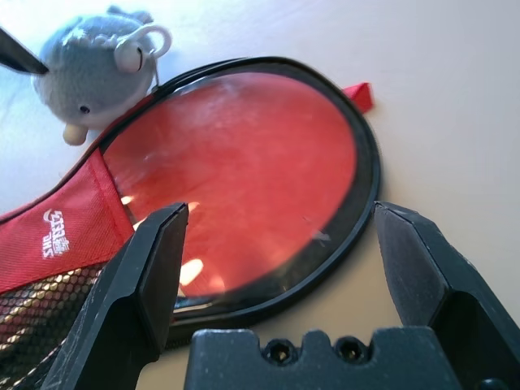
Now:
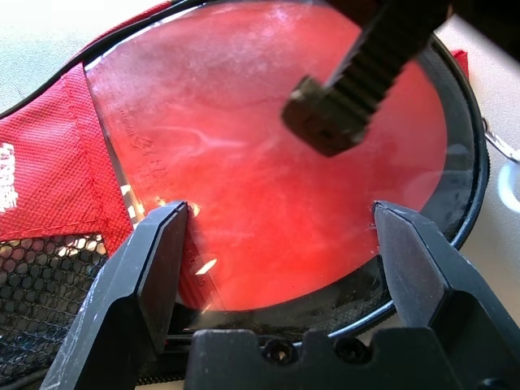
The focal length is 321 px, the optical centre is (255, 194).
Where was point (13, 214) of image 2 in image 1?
[67, 254]
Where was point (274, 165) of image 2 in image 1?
[236, 193]
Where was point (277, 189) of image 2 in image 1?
[240, 209]
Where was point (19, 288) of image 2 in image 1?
[77, 301]
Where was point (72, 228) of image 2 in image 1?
[105, 257]
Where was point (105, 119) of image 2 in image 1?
[118, 184]
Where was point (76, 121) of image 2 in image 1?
[99, 188]
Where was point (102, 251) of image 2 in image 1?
hidden
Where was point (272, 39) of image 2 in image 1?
[227, 106]
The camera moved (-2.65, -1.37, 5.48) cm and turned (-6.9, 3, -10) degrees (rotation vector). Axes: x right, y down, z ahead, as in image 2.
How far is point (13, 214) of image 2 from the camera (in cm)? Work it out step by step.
In image 1: (67, 254)
Lens distortion: small
With the camera's turn undone = (67, 254) rotated by (6.9, -3, 10) degrees = (41, 181)
Parallax in y = 181 - 214 = -33 px
Pixels from centre = 181 - 194 = -13 px
Depth = (focal length * move down - pixels from centre * move ahead) / parallax = (321 * (-1.37) - (-13) * 5.48) / (-33) = (-439.77 - (-71.24)) / (-33) = -368.53 / (-33) = 11.2 cm
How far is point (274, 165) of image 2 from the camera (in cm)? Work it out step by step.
In image 1: (236, 193)
Lens distortion: small
With the camera's turn undone = (236, 193) rotated by (6.9, -3, 10) degrees = (223, 149)
Parallax in x = 223 - 274 = -51 px
Pixels from centre = 223 - 255 = -32 px
Depth = (focal length * move right - pixels from centre * move ahead) / parallax = (321 * (-2.65) - (-32) * 5.48) / (-51) = (-850.65 - (-175.36)) / (-51) = -675.29 / (-51) = 13.2 cm
